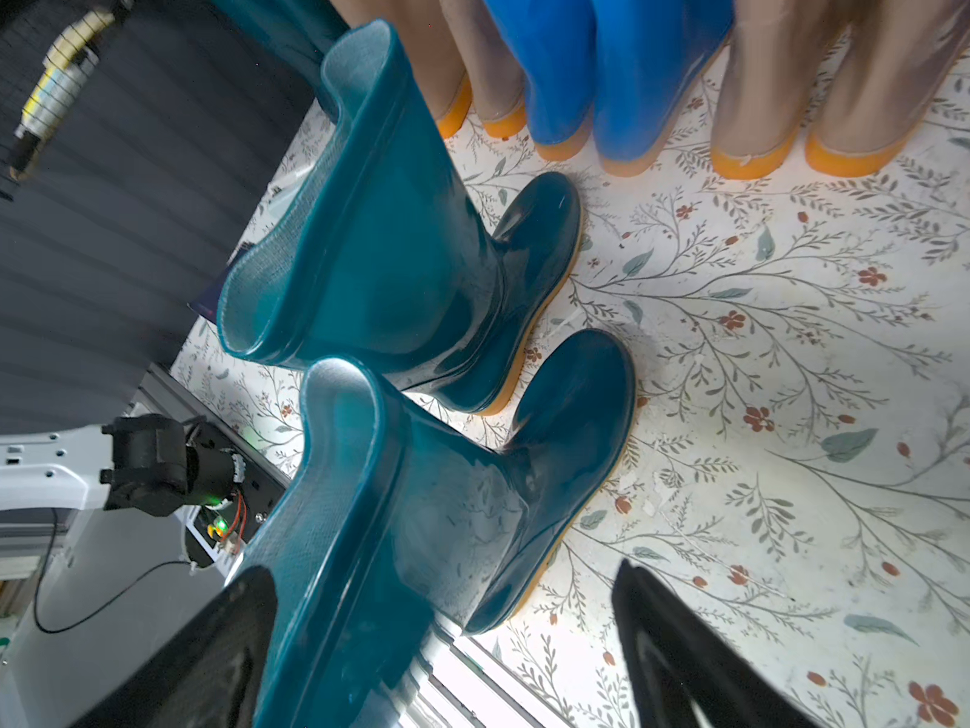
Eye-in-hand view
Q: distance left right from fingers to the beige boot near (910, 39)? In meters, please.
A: right: 0.255 meters
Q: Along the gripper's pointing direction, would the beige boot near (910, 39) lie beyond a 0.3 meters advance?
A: no
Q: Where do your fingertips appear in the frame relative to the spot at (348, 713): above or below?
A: above
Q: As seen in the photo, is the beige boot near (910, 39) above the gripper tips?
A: yes
